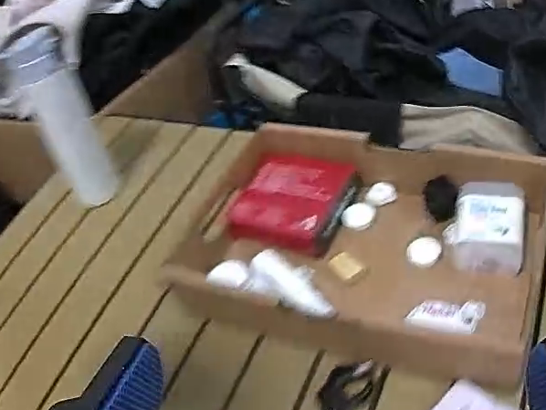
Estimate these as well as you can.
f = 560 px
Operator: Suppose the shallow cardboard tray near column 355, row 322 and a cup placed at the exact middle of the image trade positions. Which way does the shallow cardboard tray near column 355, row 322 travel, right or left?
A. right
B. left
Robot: B
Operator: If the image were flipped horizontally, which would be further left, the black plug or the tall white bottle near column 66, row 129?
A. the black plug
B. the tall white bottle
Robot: A
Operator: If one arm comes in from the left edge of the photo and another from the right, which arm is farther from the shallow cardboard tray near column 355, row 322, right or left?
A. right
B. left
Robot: B
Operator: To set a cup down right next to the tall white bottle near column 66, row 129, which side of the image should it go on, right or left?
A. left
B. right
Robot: A
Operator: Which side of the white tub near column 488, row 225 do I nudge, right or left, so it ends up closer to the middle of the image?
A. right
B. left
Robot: A
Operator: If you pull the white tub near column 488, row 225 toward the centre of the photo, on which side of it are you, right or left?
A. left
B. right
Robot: A
